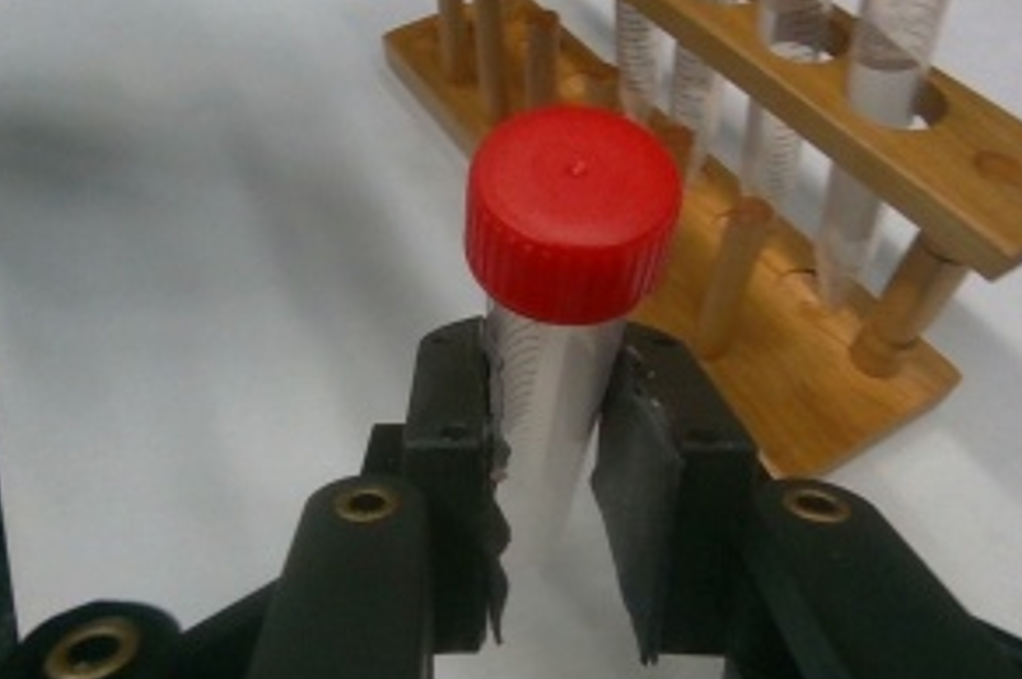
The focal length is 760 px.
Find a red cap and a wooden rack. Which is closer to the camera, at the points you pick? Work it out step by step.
Red cap: pixel (572, 176), depth ≈ 6.1 cm
Wooden rack: pixel (831, 376), depth ≈ 21.5 cm
Comparison: 6.1 < 21.5
Answer: red cap
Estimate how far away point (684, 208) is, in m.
0.254
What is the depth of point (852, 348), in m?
0.217
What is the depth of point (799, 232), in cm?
24.2
